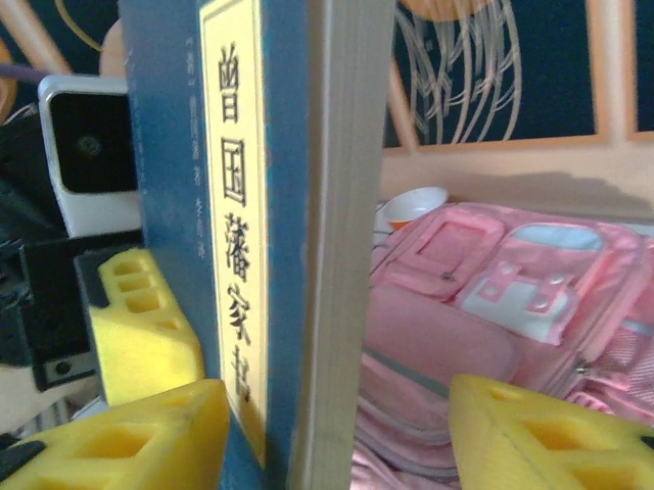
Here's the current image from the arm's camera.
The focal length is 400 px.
Question: Depth of the point at (219, 358) from the viewer, in cm? Return JSON.
Answer: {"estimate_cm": 10.6}

Question: Camera-to-point at (561, 268) range, in cm? Return JSON.
Answer: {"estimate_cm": 43.1}

Question: Note to self: check how much farther the point at (410, 324) is from the camera than the point at (212, 289). In cm, please. Return JSON.
Answer: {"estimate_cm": 35.3}

Question: Which has the lower depth value, the point at (335, 305) or the point at (82, 266)? Return JSON.
Answer: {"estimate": "point at (335, 305)"}

Question: How far does the point at (47, 277) lie from the point of view of this shot, in cm? Return JSON.
Answer: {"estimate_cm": 15.9}

Question: how far away is the point at (561, 268) from the point at (335, 305)
In cm, please. Return JSON.
Answer: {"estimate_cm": 44.5}

